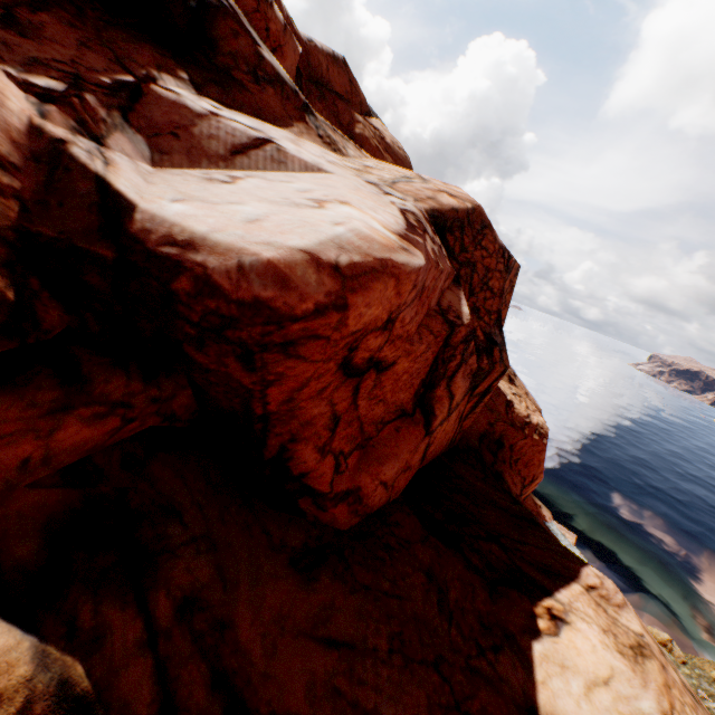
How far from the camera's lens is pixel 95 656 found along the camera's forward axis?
3.72 m

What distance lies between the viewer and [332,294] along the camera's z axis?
4.85 m

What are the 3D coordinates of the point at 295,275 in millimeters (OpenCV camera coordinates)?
(-805, -1066, 4641)

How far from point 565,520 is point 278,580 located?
1759 inches

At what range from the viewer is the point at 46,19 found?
6559 mm

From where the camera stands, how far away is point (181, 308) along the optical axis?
4.93 m

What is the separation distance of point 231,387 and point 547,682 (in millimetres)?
7423

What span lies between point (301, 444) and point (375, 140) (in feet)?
72.1

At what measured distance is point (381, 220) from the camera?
6.60m

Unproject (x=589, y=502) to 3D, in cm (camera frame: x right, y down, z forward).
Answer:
(2954, 1844, 4556)

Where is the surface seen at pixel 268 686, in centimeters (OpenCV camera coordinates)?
(-117, 434, 472)

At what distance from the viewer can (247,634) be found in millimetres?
5016

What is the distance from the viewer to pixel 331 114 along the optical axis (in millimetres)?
19906

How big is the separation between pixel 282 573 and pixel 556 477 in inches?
2096

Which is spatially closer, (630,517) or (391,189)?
(391,189)

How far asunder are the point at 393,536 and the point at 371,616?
6.03 feet

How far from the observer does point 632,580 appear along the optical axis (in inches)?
1351

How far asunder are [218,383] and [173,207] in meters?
2.76

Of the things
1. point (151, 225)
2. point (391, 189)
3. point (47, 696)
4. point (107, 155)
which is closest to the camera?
point (47, 696)

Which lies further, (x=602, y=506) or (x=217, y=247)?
(x=602, y=506)

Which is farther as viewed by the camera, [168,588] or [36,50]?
[36,50]

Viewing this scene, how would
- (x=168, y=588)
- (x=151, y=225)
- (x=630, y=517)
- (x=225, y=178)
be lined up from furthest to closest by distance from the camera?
1. (x=630, y=517)
2. (x=225, y=178)
3. (x=151, y=225)
4. (x=168, y=588)

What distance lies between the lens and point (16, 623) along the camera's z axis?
11.4ft
